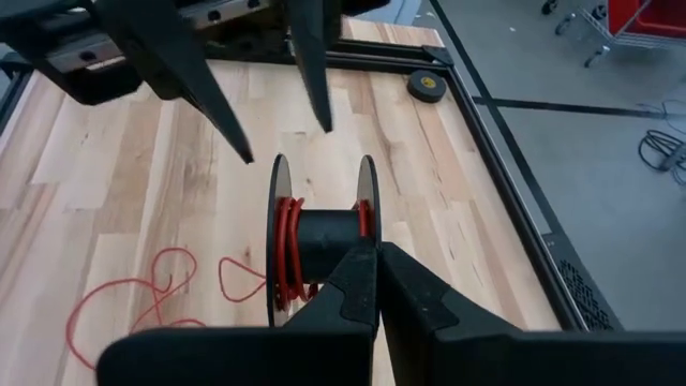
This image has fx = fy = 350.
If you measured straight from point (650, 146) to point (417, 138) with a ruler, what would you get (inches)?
~92.7 inches.
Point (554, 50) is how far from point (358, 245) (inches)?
~124.7 inches.
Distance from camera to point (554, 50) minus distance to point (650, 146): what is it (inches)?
~18.1 inches.
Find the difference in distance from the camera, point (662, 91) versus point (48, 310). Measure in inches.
~88.1 inches.
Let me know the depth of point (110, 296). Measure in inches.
~14.8 inches.
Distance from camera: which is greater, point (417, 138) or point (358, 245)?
Point (417, 138).
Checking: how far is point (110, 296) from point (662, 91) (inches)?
~140.6 inches.
